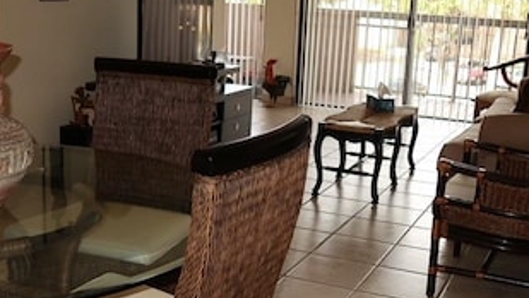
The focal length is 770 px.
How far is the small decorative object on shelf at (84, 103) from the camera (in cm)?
451.6
